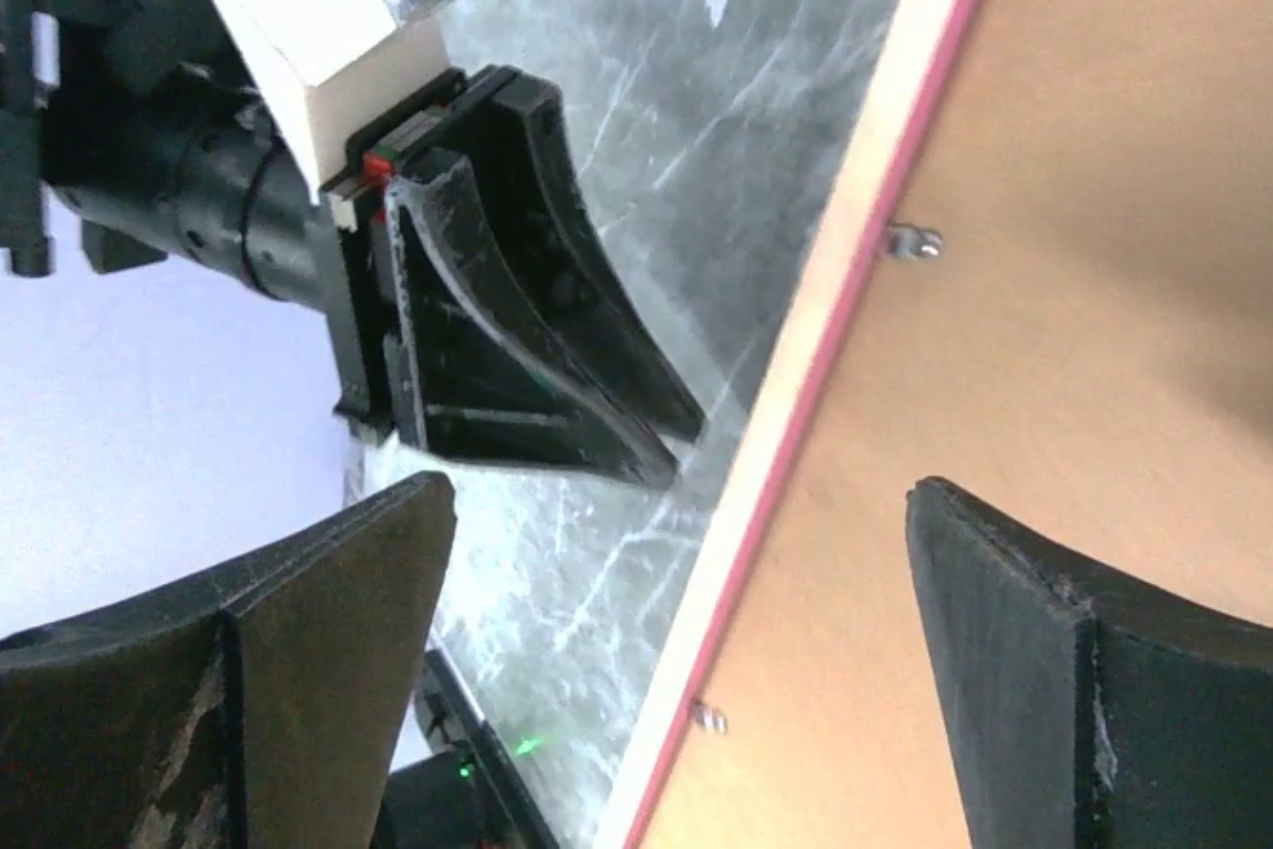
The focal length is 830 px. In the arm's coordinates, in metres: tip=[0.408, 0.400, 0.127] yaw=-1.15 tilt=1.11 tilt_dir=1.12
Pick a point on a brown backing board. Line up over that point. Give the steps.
Brown backing board: at (1186, 353)
Spot straight below the gripper: (993, 435)
Gap right in the picture ≈ 0.043 m
Gap up in the picture ≈ 0.023 m
Picture right, in the arm's axes = (cos(yaw), sin(yaw)) = (cos(-1.15), sin(-1.15)) = (0.408, -0.913)
Picture up, in the arm's axes = (-sin(yaw), cos(yaw)) = (0.913, 0.408)
Move = gap right * picture right + gap up * picture up = 0.043 * (0.408, -0.913) + 0.023 * (0.913, 0.408) = (0.039, -0.030) m
New position = tip + move = (0.408, 0.400) + (0.039, -0.030) = (0.447, 0.370) m
Length of the move = sqrt(0.039^2 + (-0.030)^2) = 0.049 m
Lined up to begin with (within 0.02 m)? 0.049 >= 0.02, so no
